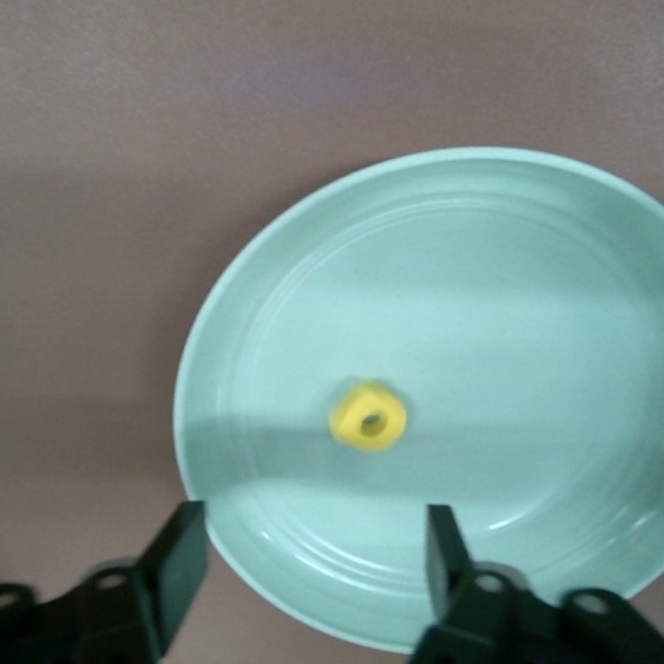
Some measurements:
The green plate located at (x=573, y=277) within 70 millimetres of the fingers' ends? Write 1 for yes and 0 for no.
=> 0
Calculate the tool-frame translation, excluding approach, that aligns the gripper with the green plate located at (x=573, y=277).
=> right by 87 millimetres, up by 76 millimetres
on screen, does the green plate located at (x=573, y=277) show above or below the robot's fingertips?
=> above
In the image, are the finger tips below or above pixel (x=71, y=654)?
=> above
